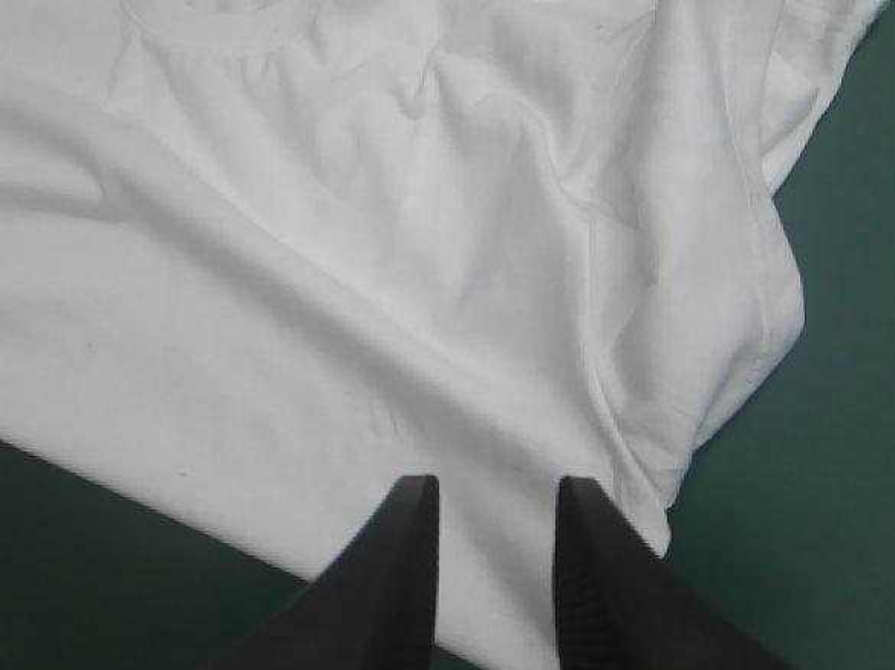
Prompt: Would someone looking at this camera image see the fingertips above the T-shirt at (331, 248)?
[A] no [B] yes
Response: A

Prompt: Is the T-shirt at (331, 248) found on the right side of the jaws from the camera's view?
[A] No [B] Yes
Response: A

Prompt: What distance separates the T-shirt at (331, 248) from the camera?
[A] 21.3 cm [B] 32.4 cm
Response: B

